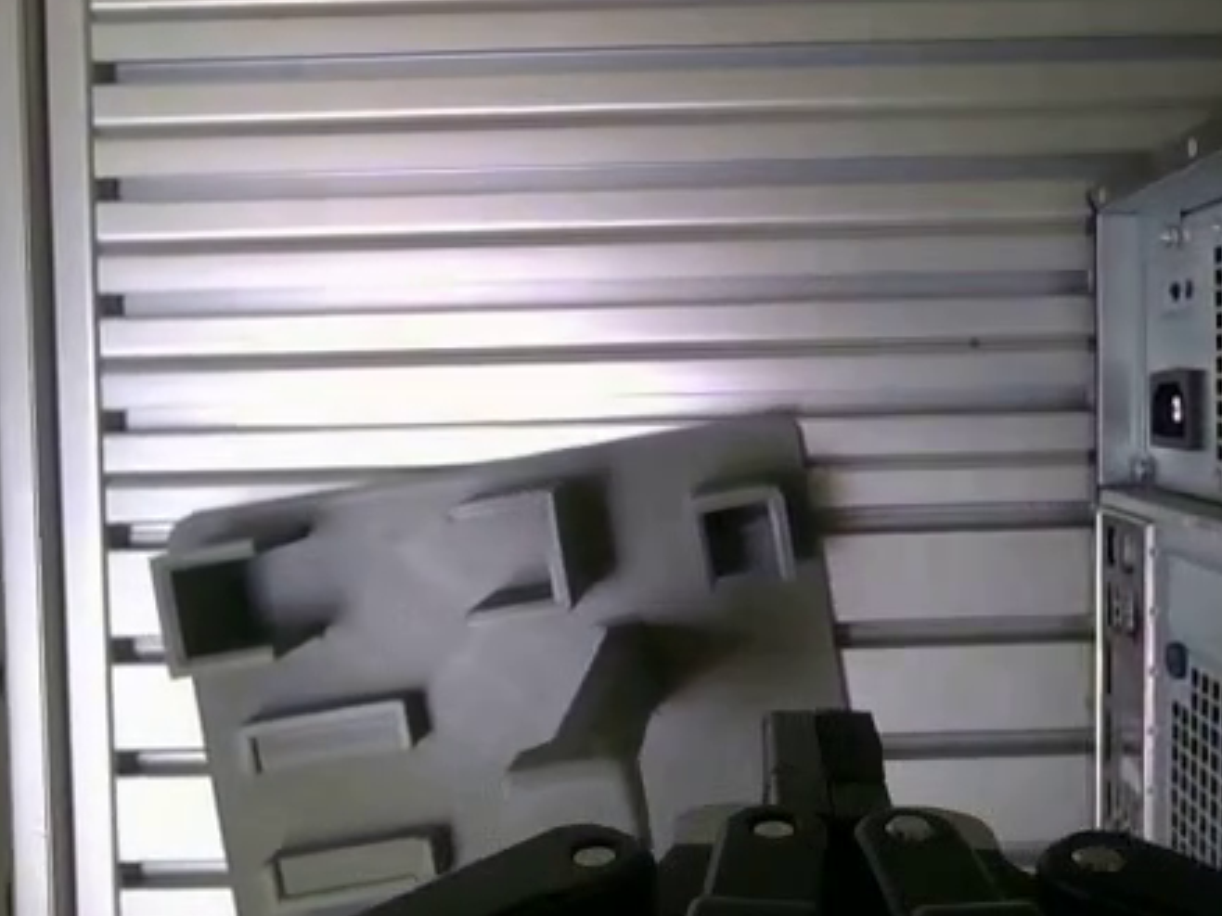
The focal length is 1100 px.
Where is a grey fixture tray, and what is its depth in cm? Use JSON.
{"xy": [463, 661], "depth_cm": 36.9}
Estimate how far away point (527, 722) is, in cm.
37.0
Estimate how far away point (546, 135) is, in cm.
37.2
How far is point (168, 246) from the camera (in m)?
0.377
